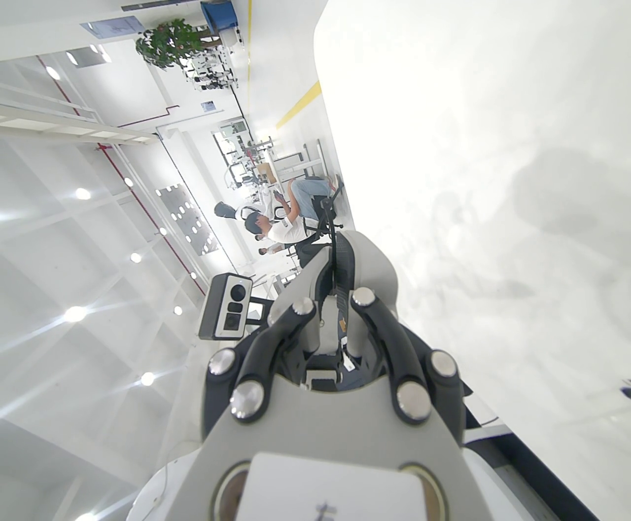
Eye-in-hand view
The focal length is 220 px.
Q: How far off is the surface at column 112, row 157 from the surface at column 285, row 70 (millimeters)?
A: ~5338 mm.
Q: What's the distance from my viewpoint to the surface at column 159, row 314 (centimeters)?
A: ~477.0 cm.
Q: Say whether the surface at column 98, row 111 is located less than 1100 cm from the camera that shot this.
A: Yep.
